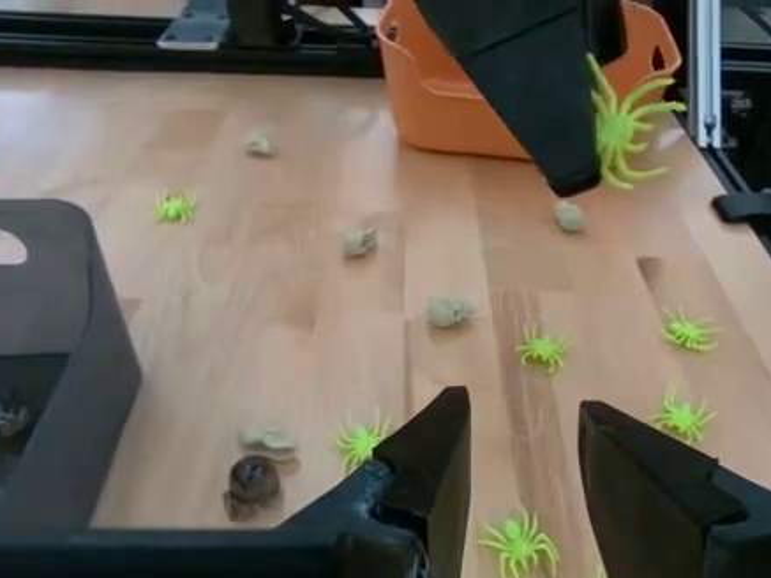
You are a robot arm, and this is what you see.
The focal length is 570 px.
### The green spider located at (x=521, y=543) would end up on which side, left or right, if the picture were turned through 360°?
right

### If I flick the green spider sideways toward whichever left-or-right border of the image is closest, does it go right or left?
right

